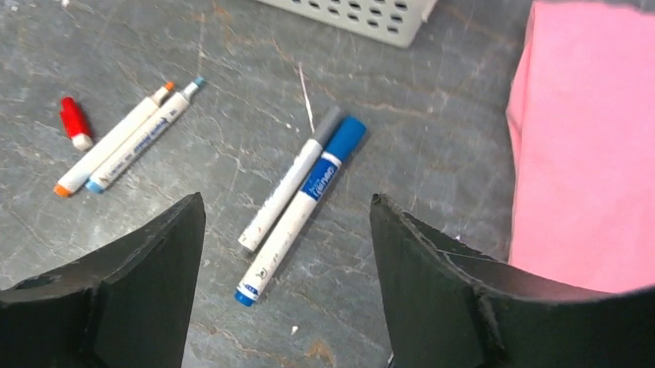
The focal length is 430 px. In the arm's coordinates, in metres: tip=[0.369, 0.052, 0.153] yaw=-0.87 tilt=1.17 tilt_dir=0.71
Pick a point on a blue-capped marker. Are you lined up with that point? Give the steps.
Blue-capped marker: at (350, 134)
Where the gripper would land if it went straight down: (292, 236)
Error right in the image ~ 0.040 m
Error up in the image ~ 0.069 m
Image right, in the arm's axes = (cos(yaw), sin(yaw)) = (cos(-0.87), sin(-0.87)) = (0.645, -0.764)
Image up, in the arm's axes = (-sin(yaw), cos(yaw)) = (0.764, 0.645)
Move = error right * image right + error up * image up = 0.040 * (0.645, -0.764) + 0.069 * (0.764, 0.645) = (0.079, 0.014) m
New position = tip + move = (0.369, 0.052) + (0.079, 0.014) = (0.448, 0.066) m
Distance to move = sqrt(0.079**2 + 0.014**2) = 0.080 m
Lined up (within 0.02 m)? 0.080 >= 0.02, so no
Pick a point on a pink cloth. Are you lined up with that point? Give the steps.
Pink cloth: at (611, 99)
Where the gripper would land if it went straight down: (292, 236)
Error right in the image ~ 0.205 m
Error up in the image ~ 0.083 m
Image right, in the arm's axes = (cos(yaw), sin(yaw)) = (cos(-0.87), sin(-0.87)) = (0.645, -0.764)
Image up, in the arm's axes = (-sin(yaw), cos(yaw)) = (0.764, 0.645)
Move = error right * image right + error up * image up = 0.205 * (0.645, -0.764) + 0.083 * (0.764, 0.645) = (0.196, -0.103) m
New position = tip + move = (0.369, 0.052) + (0.196, -0.103) = (0.565, -0.051) m
Distance to move = sqrt(0.196**2 + (-0.103)**2) = 0.221 m
Lined up (within 0.02 m)? 0.221 >= 0.02, so no
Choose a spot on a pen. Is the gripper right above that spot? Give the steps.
Pen: at (251, 237)
Where the gripper would land if it went straight down: (292, 236)
Error right in the image ~ -0.026 m
Error up in the image ~ 0.000 m
Image right, in the arm's axes = (cos(yaw), sin(yaw)) = (cos(-0.87), sin(-0.87)) = (0.645, -0.764)
Image up, in the arm's axes = (-sin(yaw), cos(yaw)) = (0.764, 0.645)
Move = error right * image right + error up * image up = -0.026 * (0.645, -0.764) + 0.000 * (0.764, 0.645) = (-0.017, 0.020) m
New position = tip + move = (0.369, 0.052) + (-0.017, 0.020) = (0.352, 0.072) m
Distance to move = sqrt((-0.017)**2 + 0.020**2) = 0.026 m
Lined up (within 0.02 m)? 0.026 >= 0.02, so no
